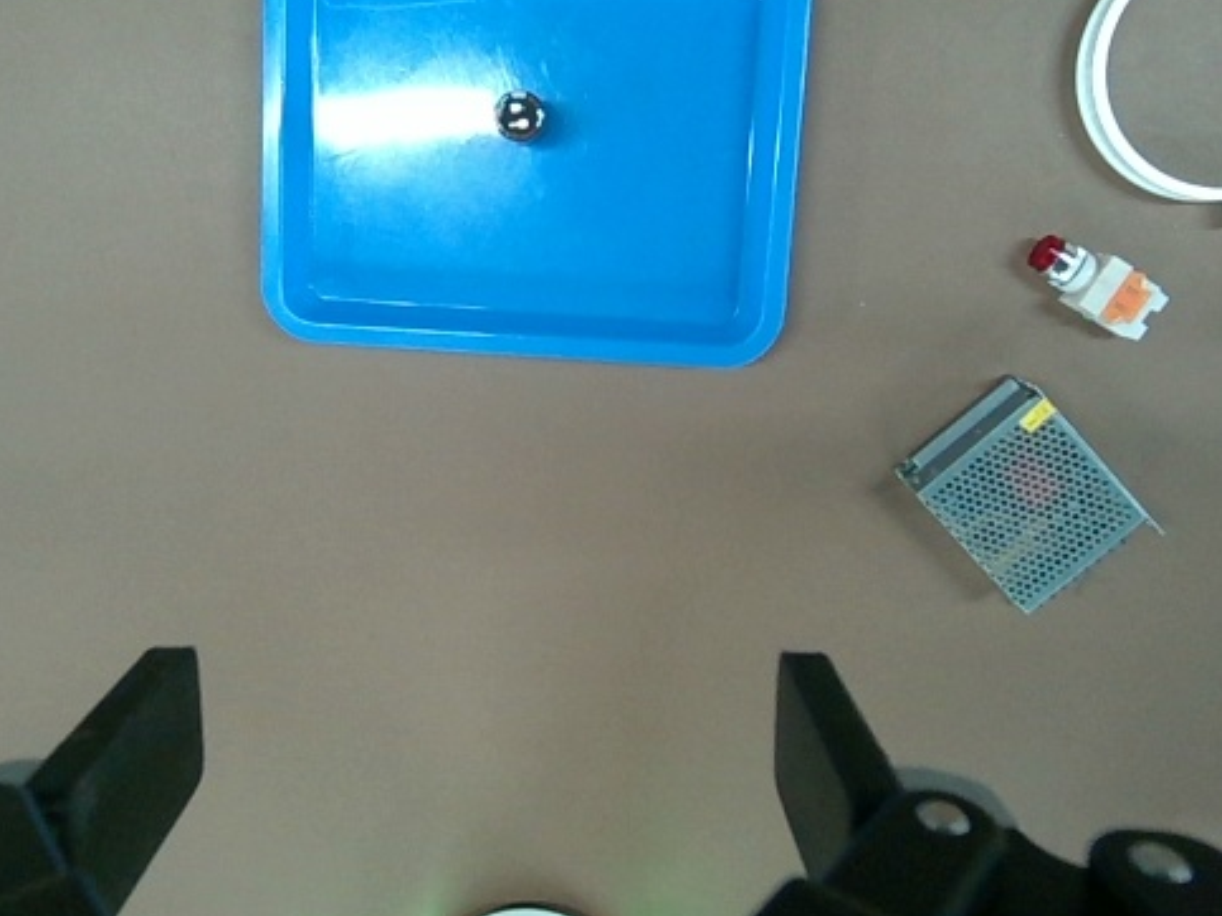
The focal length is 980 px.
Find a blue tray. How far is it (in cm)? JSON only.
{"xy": [623, 231], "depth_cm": 63.9}
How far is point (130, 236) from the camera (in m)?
0.660
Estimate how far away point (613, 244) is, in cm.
64.1
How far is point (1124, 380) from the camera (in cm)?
63.6
